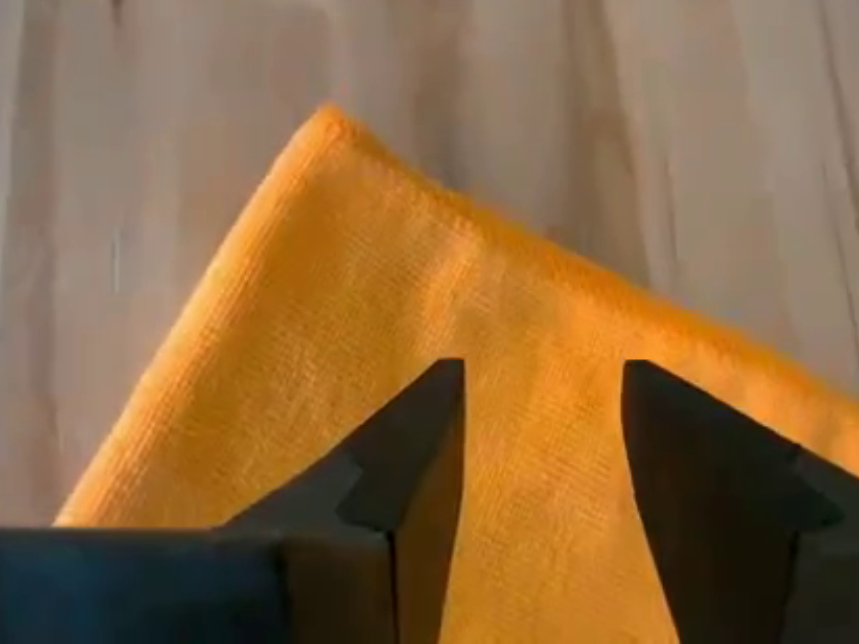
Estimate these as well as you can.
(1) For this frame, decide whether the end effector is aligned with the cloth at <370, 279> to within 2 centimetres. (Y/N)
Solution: N.
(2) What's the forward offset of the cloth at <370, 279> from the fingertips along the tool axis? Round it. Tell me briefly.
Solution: The along-axis distance from the fingertips to the cloth at <370, 279> works out to 3 inches.
